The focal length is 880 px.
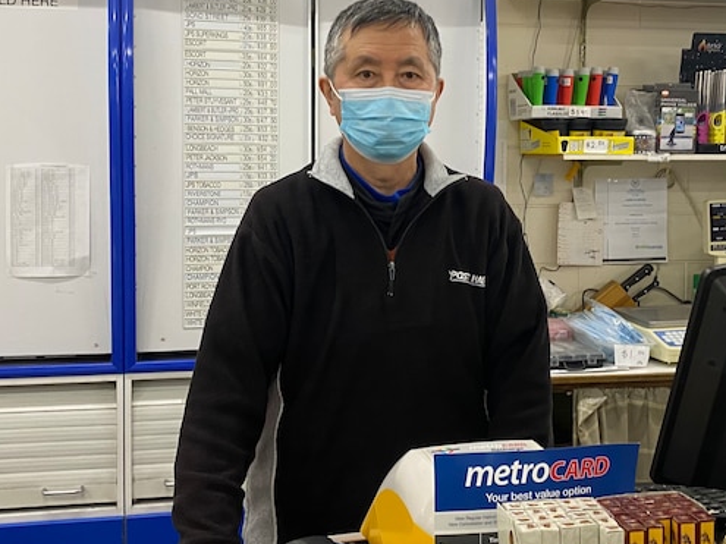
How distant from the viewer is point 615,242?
3.52 m

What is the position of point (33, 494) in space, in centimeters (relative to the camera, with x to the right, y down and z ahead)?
(-98, 66, 272)

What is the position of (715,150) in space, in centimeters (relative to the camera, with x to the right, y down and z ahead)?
(129, -45, 319)

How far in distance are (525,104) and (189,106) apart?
1193 mm

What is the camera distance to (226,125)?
2.73 m

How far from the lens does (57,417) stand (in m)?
2.71

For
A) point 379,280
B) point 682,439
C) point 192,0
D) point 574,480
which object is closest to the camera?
point 574,480

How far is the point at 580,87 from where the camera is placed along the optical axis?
10.2 feet

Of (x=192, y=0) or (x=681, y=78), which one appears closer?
(x=192, y=0)

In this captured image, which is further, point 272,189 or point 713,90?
point 713,90

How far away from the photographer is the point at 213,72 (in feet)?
8.89

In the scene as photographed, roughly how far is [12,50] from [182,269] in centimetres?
81

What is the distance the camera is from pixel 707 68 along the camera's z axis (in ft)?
11.0

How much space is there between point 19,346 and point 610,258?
2198 mm

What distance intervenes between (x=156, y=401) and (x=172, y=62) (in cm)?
104

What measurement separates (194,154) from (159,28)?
0.39m

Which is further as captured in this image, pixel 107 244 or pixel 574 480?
pixel 107 244

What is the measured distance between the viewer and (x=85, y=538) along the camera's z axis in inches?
106

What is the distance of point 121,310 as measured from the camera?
2678mm

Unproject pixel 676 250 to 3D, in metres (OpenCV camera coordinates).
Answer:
(1.29, -0.09, 3.61)

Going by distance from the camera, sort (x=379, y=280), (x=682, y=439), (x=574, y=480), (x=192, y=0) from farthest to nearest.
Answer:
1. (x=192, y=0)
2. (x=379, y=280)
3. (x=682, y=439)
4. (x=574, y=480)

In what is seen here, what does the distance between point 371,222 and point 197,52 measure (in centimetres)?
136

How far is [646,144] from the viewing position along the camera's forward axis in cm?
316
